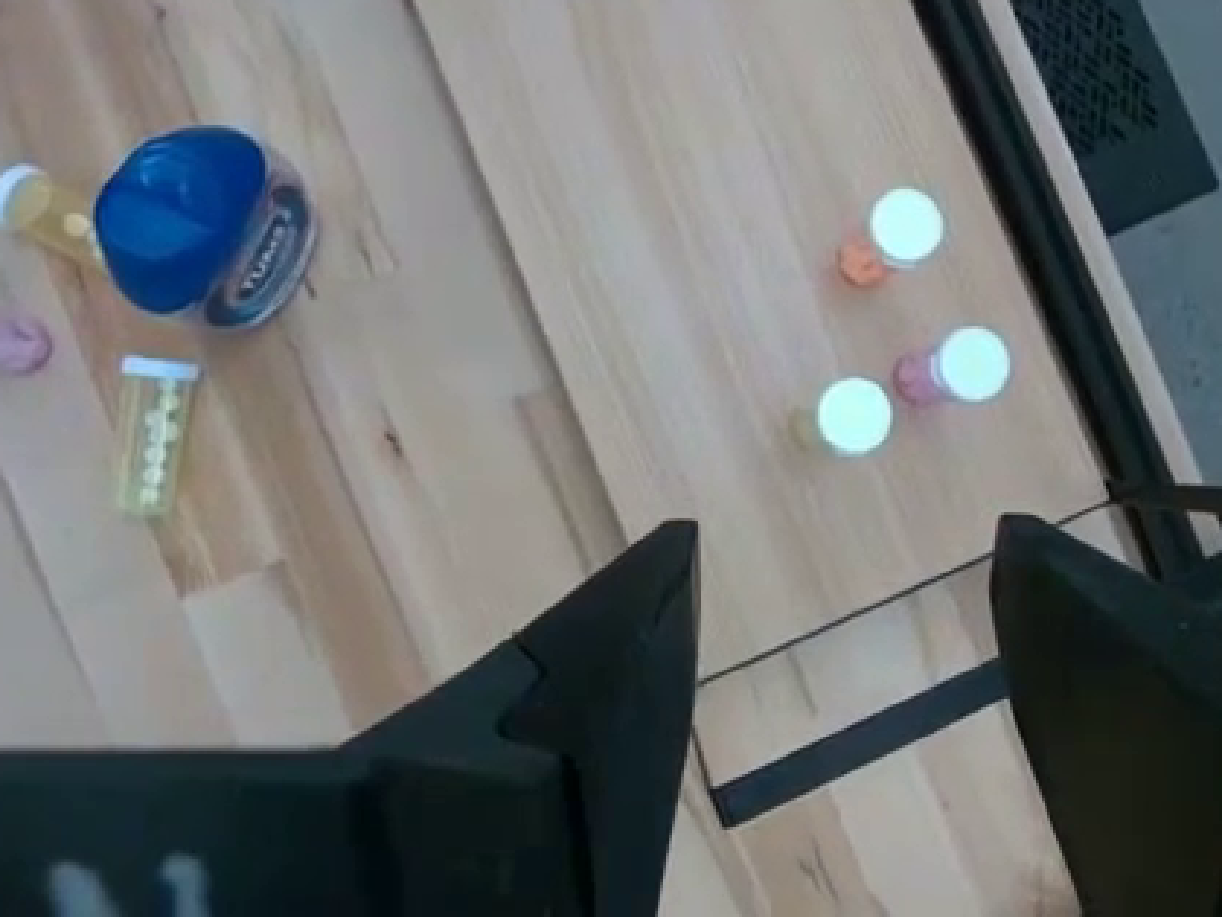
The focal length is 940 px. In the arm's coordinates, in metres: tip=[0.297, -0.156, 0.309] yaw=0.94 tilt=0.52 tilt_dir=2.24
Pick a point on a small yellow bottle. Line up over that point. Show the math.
Small yellow bottle: pixel (33, 208)
Spot straight below the gripper: (669, 535)
Offset right in the picture: about -0.260 m
Offset up in the picture: about 0.129 m
Picture right, in the arm's axes = (cos(yaw), sin(yaw)) = (cos(0.94), sin(0.94)) = (0.590, 0.808)
Picture up, in the arm's axes = (-sin(yaw), cos(yaw)) = (-0.808, 0.590)
Move = offset right * picture right + offset up * picture up = -0.260 * (0.590, 0.808) + 0.129 * (-0.808, 0.590) = (-0.258, -0.134) m
Target = tip + move = (0.297, -0.156) + (-0.258, -0.134) = (0.039, -0.290) m
Distance to move = sqrt((-0.258)^2 + (-0.134)^2) = 0.291 m
Lined up already (within 0.02 m)? 0.291 >= 0.02, so no
